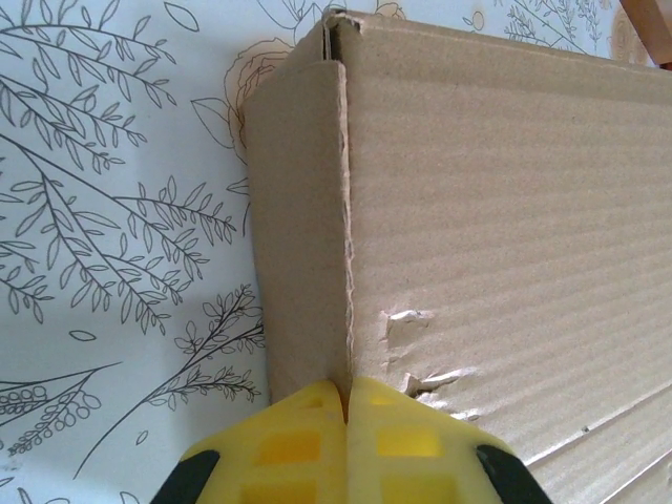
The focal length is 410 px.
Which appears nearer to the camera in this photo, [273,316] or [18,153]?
[18,153]

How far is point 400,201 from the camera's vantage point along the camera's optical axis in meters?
0.091

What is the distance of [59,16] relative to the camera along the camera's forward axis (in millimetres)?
89

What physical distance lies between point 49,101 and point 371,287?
0.082 m

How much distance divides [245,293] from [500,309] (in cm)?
7.7

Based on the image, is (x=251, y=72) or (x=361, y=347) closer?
(x=361, y=347)

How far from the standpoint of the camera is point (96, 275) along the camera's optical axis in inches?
3.92

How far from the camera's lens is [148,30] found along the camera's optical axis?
100 mm

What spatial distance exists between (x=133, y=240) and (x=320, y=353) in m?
0.056

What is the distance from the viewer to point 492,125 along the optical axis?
105 millimetres

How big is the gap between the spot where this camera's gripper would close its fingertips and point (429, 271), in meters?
0.037

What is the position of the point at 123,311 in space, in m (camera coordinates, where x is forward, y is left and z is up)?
(0.105, 0.056, -0.015)

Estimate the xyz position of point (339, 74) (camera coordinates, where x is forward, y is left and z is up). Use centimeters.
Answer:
(7.7, 0.0, 3.4)

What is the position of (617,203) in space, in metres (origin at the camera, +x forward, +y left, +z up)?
(0.153, -0.105, 0.019)

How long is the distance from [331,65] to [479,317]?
78 millimetres

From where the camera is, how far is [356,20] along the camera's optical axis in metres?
0.077

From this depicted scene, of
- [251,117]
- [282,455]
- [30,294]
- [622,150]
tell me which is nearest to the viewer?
[282,455]

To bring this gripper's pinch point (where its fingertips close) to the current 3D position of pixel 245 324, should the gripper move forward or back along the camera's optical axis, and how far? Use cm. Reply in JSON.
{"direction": "forward", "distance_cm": 3.3}

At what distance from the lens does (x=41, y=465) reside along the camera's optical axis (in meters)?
0.097

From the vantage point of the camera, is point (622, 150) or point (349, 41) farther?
point (622, 150)

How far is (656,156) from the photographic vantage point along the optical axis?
16.6 cm

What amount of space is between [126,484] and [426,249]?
102mm

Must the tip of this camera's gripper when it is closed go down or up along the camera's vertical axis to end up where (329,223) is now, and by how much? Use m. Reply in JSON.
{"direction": "up", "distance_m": 0.041}

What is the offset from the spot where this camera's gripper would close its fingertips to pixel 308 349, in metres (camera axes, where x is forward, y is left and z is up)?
(0.010, 0.010, 0.010)

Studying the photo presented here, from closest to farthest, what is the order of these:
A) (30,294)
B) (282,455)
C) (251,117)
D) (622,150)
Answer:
(282,455) < (30,294) < (251,117) < (622,150)

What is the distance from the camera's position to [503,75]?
0.339ft

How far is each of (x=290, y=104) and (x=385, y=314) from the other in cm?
5.3
